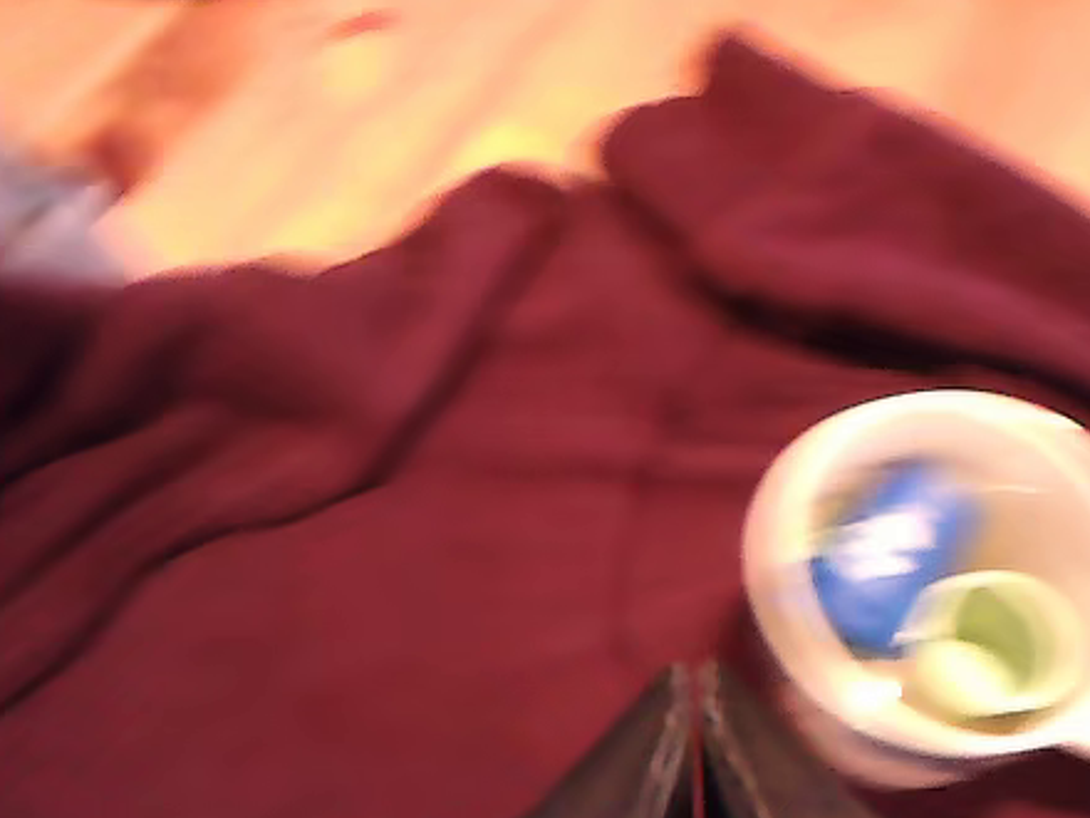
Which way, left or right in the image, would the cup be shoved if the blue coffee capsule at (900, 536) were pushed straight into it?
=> right
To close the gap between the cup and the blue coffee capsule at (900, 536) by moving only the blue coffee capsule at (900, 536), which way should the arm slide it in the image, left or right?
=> right
